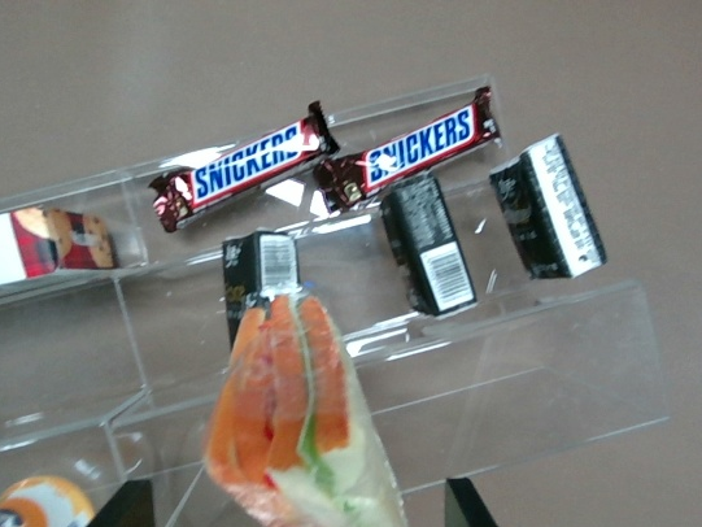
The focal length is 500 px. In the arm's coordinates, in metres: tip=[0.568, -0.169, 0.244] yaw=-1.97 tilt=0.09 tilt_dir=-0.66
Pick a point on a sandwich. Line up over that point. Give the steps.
Sandwich: at (297, 436)
Where the gripper would land: (304, 481)
Error right in the image ≈ -0.002 m
Error up in the image ≈ 0.013 m
Image right, in the arm's axes = (cos(yaw), sin(yaw)) = (cos(-1.97), sin(-1.97)) = (-0.389, -0.921)
Image up, in the arm's axes = (-sin(yaw), cos(yaw)) = (0.921, -0.389)
Move = error right × image right + error up × image up = -0.002 × (-0.389, -0.921) + 0.013 × (0.921, -0.389) = (0.013, -0.003) m
Goal = tip + move = (0.568, -0.169) + (0.013, -0.003) = (0.581, -0.172) m
Length of the move = √(0.013² + (-0.003)²) = 0.013 m
Lined up already (within 0.02 m)? 0.013 < 0.02, so yes
